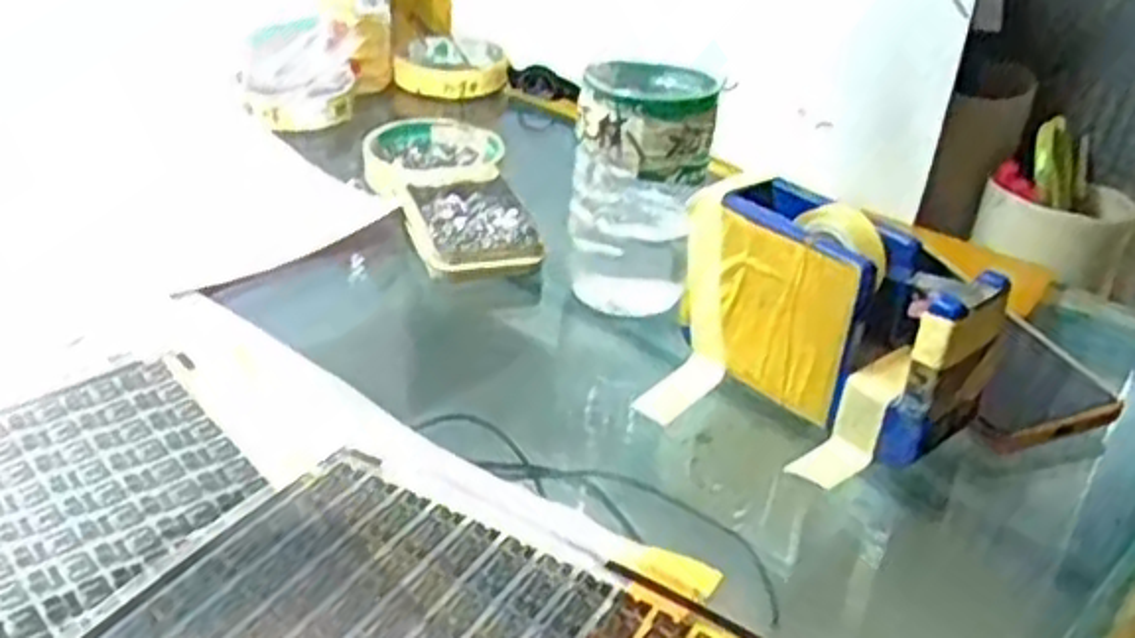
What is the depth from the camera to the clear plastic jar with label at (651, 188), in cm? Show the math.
Opposite edges: (652, 61), (613, 316)
Real size across the line of sight ≈ 12.7 cm
Size in pixels = √((652 − 613)² + (316 − 61)²) = 258 px
Focal length ≈ 1110 px
Distance from the camera = focal length × real size / size in pixels = 1110 × 12.7 / 258 = 54.6 cm
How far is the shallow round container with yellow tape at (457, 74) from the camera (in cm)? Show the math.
Opposite edges: (393, 67), (508, 67)
Real size across the line of sight ≈ 8.7 cm
Size in pixels = 508 − 393 = 115 px
Distance from the camera = focal length × real size / size in pixels = 1110 × 8.7 / 115 = 84.0 cm
